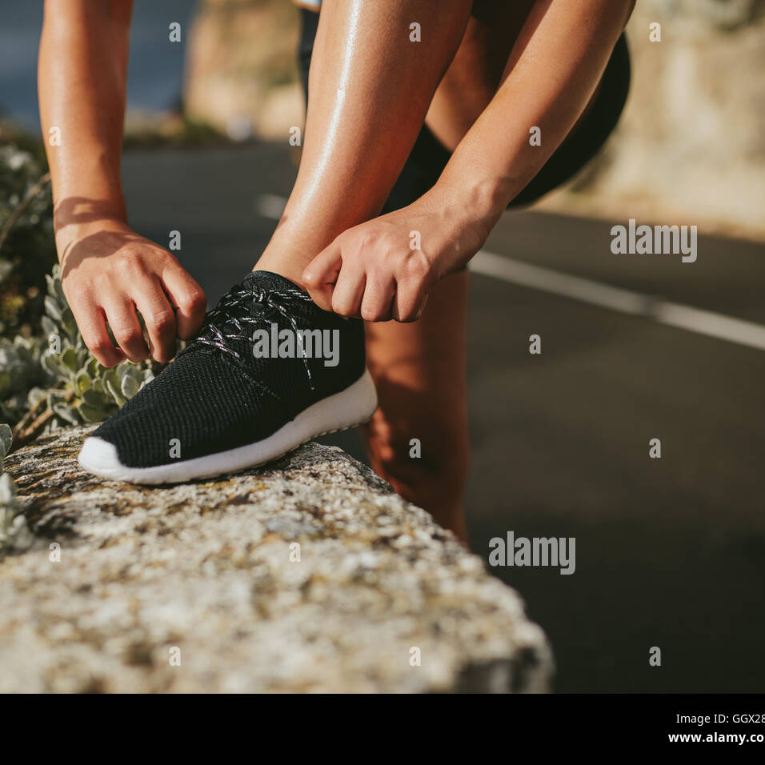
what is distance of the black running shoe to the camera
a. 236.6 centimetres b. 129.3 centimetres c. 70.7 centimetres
c
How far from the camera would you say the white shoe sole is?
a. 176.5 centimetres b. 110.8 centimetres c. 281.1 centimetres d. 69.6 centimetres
d
